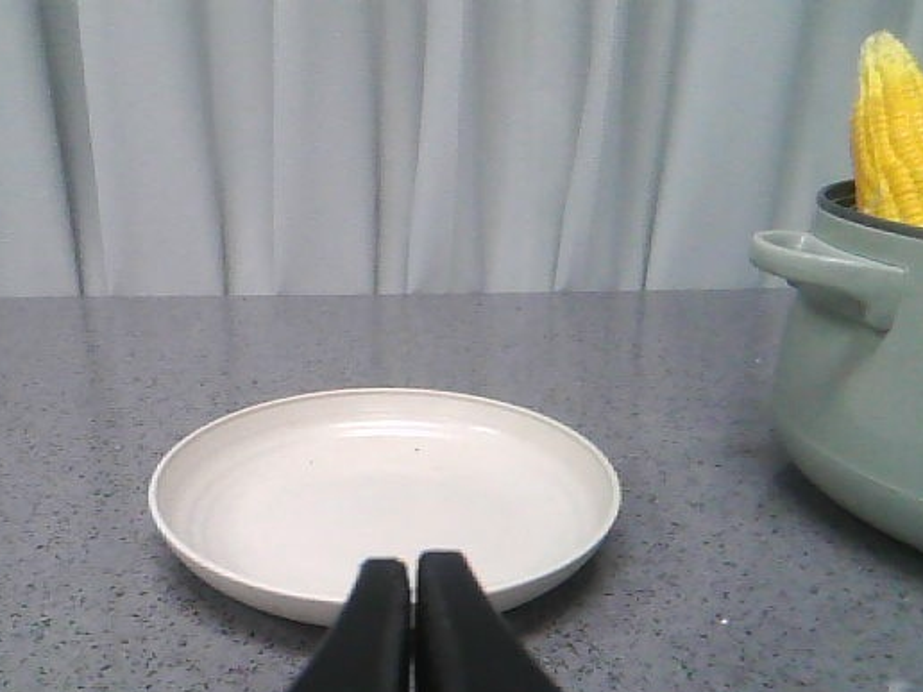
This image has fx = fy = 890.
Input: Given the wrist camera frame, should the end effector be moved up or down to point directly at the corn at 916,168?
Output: up
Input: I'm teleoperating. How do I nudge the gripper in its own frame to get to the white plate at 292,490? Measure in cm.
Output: 4.9 left, then 11.8 down, then 25.7 forward
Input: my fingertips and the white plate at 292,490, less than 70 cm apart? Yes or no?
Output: Yes
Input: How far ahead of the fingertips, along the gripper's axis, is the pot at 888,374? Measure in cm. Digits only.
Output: 21.8
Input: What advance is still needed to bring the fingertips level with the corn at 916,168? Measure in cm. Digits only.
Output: 27.5
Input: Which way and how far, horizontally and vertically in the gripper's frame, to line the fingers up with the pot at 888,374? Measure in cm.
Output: 18.7 right, then 4.8 down
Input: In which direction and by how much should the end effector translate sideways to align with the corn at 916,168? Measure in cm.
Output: 21.4 right
